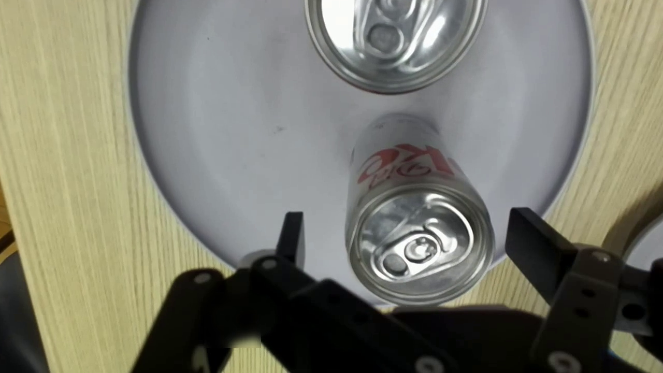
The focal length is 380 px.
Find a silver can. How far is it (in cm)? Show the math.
Pixel: (420, 236)
Endpoints: (348, 253), (465, 177)
Span in the image = √((465 − 348)² + (253 − 177)²) = 140 px
Physical span ≈ 5.2 cm
Distance from the camera = focal length × physical span ÷ span in the image = 380 × 5.2 ÷ 140 = 14.1 cm
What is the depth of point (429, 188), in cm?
13.4
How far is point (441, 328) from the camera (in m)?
0.091
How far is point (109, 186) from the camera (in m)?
0.271
